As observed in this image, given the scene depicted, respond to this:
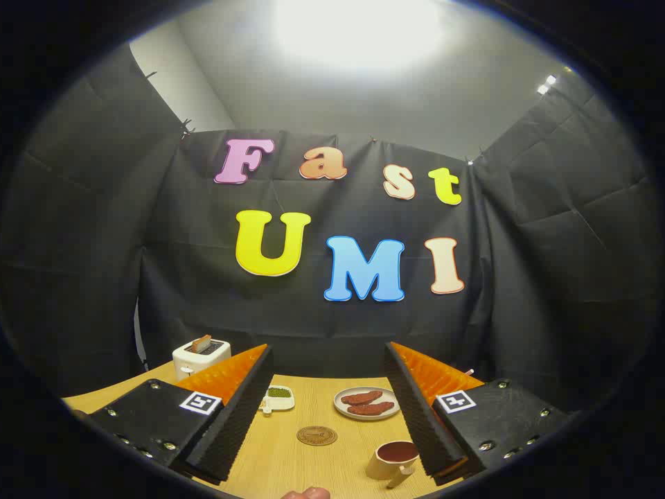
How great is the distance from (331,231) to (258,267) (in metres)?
0.34

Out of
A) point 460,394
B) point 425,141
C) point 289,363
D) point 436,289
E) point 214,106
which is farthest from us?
point 425,141

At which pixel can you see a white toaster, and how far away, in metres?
[201, 356], 0.474 metres

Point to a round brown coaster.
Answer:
[317, 434]

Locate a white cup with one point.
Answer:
[394,461]

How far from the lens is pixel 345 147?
3.528ft

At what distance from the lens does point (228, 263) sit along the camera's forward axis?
0.86 m

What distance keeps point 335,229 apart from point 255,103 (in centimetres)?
192.1

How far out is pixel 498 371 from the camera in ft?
2.13

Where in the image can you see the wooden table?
(282, 458)

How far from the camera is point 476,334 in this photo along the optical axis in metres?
0.87

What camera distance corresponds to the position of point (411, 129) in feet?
6.08

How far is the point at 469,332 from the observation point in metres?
0.89

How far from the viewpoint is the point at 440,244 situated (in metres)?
0.99

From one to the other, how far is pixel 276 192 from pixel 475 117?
214.4cm

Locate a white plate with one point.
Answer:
[366,403]

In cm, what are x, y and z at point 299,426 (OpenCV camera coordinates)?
(-8.1, 49.6, 38.6)

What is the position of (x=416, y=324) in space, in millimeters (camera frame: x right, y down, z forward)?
(367, 371, 890)

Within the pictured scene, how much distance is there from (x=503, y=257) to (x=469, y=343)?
19.83 inches

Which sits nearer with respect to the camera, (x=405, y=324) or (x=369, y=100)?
(x=405, y=324)

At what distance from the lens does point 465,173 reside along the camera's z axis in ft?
3.67

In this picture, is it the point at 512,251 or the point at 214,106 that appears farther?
the point at 214,106
